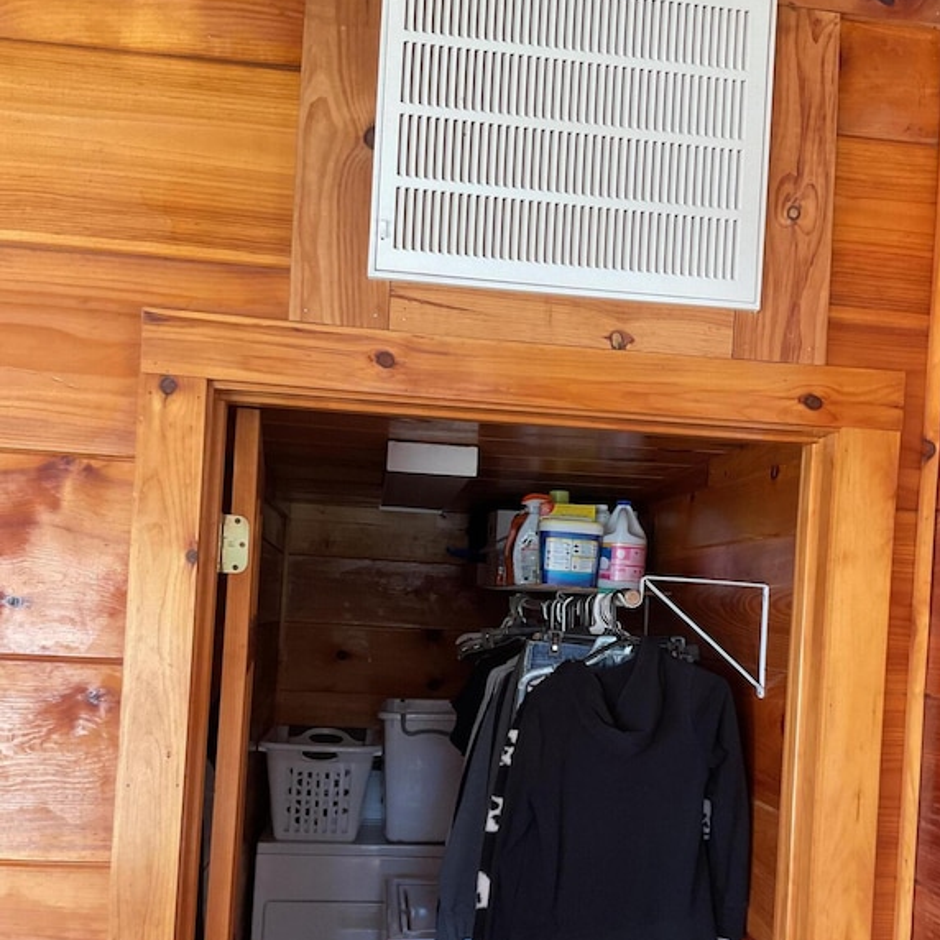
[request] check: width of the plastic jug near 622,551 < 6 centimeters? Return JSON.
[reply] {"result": false}
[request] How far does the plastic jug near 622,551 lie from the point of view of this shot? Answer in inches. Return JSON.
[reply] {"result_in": 179.8}
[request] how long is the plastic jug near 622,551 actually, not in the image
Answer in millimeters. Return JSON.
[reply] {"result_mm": 250}
